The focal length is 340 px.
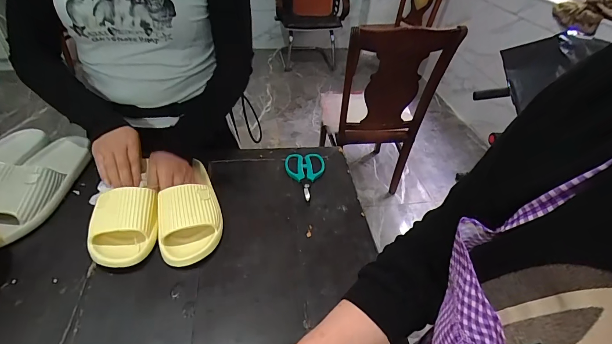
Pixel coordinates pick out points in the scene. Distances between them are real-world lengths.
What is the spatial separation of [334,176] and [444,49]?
101.5 cm

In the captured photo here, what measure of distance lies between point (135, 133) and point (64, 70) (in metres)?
0.170

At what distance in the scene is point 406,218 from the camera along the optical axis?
6.209 ft

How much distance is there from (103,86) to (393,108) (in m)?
1.216

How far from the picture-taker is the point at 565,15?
178.4 centimetres

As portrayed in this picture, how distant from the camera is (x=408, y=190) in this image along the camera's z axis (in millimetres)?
2055

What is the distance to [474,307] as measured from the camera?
8.25 inches

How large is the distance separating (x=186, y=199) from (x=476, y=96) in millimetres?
1465

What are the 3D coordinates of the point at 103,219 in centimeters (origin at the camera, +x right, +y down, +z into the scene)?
(-30.8, 7.3, 51.1)

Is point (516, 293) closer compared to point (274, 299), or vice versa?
point (516, 293)

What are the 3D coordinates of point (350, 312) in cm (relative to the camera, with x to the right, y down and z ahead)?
(4.6, 14.5, 34.6)

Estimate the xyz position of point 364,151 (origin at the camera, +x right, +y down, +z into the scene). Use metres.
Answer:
(0.413, -0.144, 2.350)

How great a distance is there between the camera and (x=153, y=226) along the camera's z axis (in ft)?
1.750

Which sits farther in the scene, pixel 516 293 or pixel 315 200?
pixel 315 200

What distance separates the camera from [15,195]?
22.07 inches

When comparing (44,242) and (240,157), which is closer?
(44,242)

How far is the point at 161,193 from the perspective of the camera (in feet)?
1.763

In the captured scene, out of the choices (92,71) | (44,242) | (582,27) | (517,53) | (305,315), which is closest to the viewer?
(305,315)

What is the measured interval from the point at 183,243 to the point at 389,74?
1.138m

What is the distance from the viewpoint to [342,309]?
352mm

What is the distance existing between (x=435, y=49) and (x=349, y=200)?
3.391 ft

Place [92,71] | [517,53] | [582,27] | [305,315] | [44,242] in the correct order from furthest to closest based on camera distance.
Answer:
[582,27], [517,53], [92,71], [44,242], [305,315]

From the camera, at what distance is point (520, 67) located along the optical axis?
1478 millimetres
